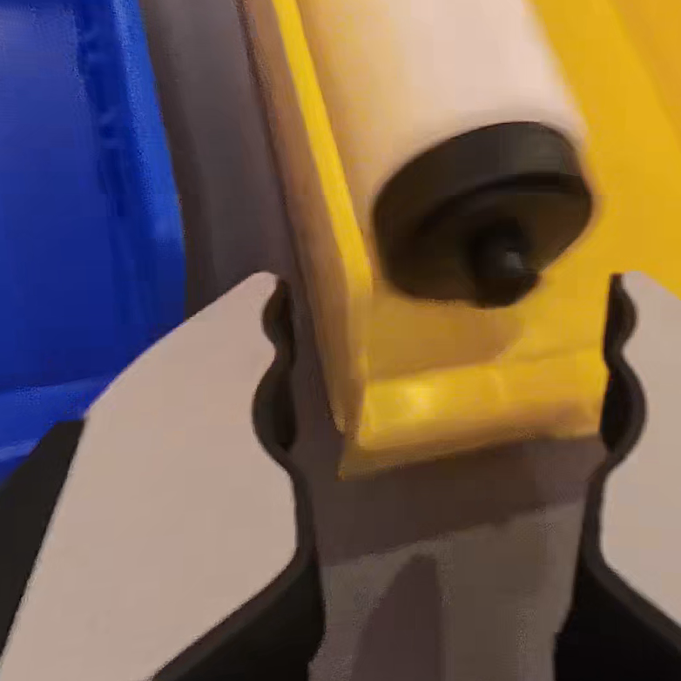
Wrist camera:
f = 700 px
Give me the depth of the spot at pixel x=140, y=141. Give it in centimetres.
~12.2 cm.
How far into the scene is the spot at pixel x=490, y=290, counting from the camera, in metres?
~0.176 m.
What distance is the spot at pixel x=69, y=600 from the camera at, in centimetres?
~7.4 cm.
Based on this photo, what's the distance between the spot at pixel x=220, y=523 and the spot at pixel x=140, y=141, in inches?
~2.8 in.
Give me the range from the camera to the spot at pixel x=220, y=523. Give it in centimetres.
~7.9 cm.
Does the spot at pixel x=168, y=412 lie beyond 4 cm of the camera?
Yes.
